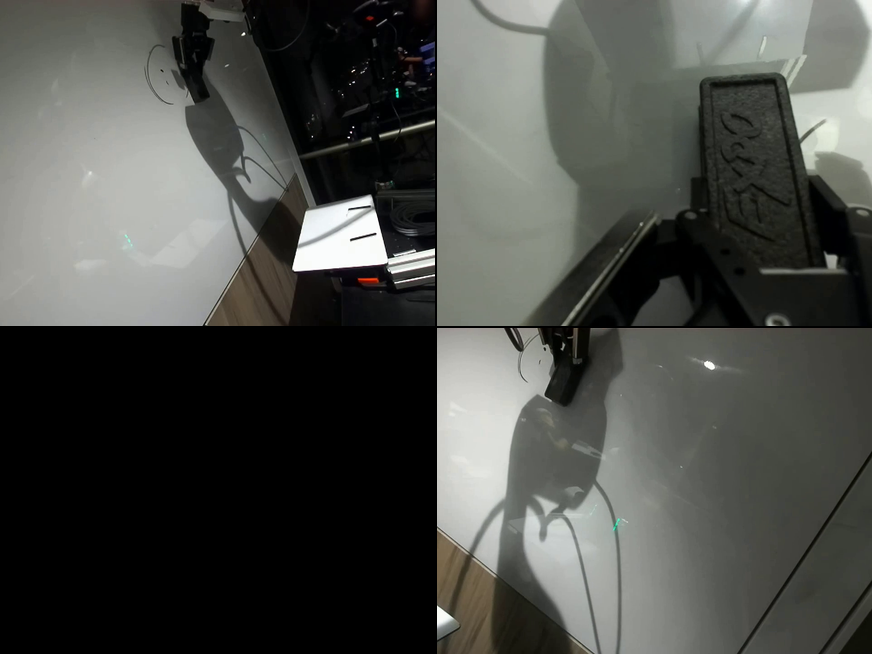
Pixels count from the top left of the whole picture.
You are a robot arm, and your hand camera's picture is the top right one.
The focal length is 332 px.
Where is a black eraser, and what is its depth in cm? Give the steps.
Position in the image: (750, 158)
Endpoints: (705, 184), (804, 164)
Apparent size = √((804 − 705)² + (184 − 164)²) = 101 px
True size ≈ 4.8 cm
Depth = focal length × true size ÷ apparent size = 332 × 4.8 ÷ 101 = 15.8 cm
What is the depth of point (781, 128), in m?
0.174
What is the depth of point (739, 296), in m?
0.075
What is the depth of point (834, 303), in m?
0.084
